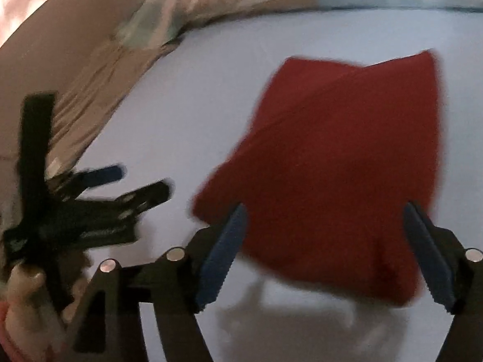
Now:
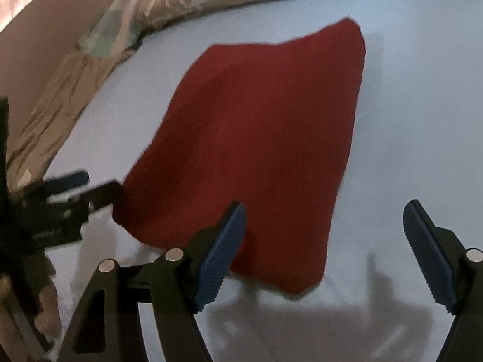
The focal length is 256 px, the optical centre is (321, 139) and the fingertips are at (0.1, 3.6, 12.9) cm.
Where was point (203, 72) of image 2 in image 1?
[287, 85]
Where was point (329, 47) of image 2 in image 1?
[414, 77]
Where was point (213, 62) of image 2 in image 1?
[294, 75]
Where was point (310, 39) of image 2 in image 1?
[396, 68]
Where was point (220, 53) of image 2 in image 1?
[300, 66]
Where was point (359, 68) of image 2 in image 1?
[441, 99]
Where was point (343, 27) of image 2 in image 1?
[425, 60]
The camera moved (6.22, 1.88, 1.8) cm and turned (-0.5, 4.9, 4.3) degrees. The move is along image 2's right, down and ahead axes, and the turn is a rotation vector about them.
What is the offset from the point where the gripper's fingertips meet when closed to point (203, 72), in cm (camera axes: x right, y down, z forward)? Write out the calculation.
Match in image 1: (287, 85)
Lens distortion: too large to triangulate
Depth by eye: about 25.8 cm
Right of the camera: about -13.2 cm
Down from the camera: about -7.5 cm
Offset = (right, down, depth) - fingertips = (-13.2, -7.5, 25.8) - (0.1, 3.6, 12.9) = (-13.3, -11.1, 12.9) cm
Between the fingers? no
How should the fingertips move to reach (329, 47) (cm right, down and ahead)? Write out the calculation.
Match in image 1: (414, 77)
Lens distortion: too large to triangulate
Depth by eye: about 24.4 cm
Right of the camera: about 0.8 cm
Down from the camera: about -9.1 cm
Offset = (right, down, depth) - fingertips = (0.8, -9.1, 24.4) - (0.1, 3.6, 12.9) = (0.7, -12.7, 11.5) cm
Between the fingers? no
